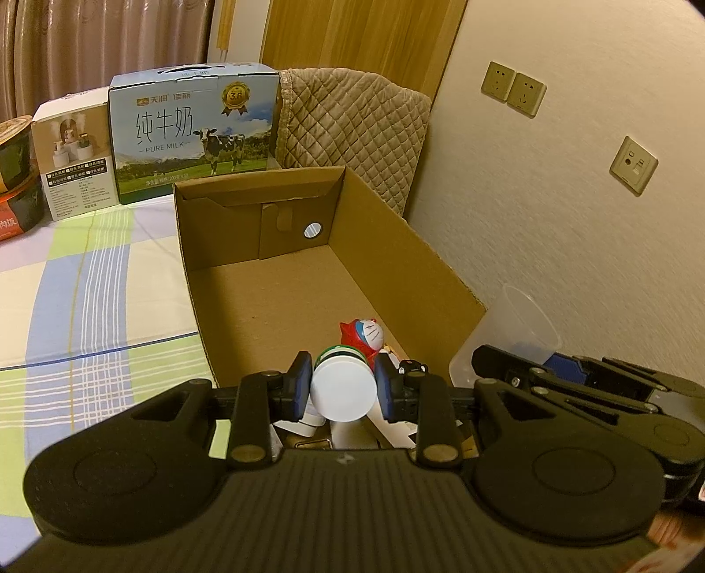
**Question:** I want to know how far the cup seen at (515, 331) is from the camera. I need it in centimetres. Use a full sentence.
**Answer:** Along the camera's viewing axis, the cup seen at (515, 331) is 16.3 cm out.

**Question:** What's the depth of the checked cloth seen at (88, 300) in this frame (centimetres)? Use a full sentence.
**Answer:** The checked cloth seen at (88, 300) has a depth from the camera of 31.6 cm.

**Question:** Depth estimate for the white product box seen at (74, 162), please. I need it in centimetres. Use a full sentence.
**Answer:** The depth of the white product box seen at (74, 162) is 35.0 cm.

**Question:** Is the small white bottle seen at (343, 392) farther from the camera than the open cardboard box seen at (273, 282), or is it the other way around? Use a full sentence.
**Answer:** For the small white bottle seen at (343, 392) versus the open cardboard box seen at (273, 282), the deeper object is the open cardboard box.

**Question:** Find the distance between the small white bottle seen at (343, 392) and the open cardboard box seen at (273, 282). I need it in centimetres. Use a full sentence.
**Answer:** Going straight from the small white bottle seen at (343, 392) to the open cardboard box seen at (273, 282) covers 29.3 cm.

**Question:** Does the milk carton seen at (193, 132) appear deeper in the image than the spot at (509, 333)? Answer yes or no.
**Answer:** yes

